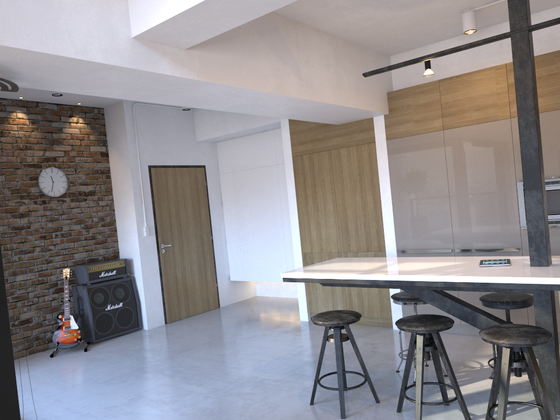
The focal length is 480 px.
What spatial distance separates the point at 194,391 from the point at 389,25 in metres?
3.47

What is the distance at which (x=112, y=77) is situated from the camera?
2.77 m

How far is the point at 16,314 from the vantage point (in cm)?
547

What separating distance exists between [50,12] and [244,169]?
15.7 ft

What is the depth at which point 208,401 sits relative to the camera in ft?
12.1

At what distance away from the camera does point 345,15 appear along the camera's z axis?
12.5 feet

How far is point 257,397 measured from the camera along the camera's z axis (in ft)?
12.0

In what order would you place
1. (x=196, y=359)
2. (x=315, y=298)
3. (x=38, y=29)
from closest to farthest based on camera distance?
(x=38, y=29) < (x=196, y=359) < (x=315, y=298)

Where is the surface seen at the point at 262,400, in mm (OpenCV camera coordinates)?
(-128, 1362, 3606)

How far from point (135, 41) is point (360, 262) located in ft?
7.63

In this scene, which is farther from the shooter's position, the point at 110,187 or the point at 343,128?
the point at 110,187

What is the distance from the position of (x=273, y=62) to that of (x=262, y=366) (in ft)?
8.57

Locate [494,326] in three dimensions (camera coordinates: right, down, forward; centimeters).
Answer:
(121, 62, 274)

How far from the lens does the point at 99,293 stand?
19.4ft

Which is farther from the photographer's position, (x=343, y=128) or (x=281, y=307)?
(x=281, y=307)

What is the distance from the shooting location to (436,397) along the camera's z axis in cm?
335

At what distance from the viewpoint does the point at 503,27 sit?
437cm

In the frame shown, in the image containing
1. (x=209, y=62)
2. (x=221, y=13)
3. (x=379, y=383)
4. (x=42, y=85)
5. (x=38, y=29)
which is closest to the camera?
(x=38, y=29)

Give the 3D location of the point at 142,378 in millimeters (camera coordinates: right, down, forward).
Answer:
(-1244, 1453, 4386)

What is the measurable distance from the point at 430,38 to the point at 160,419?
404cm

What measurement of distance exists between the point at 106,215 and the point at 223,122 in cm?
201

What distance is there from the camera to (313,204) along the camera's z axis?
5673 mm

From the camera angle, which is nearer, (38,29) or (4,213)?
(38,29)
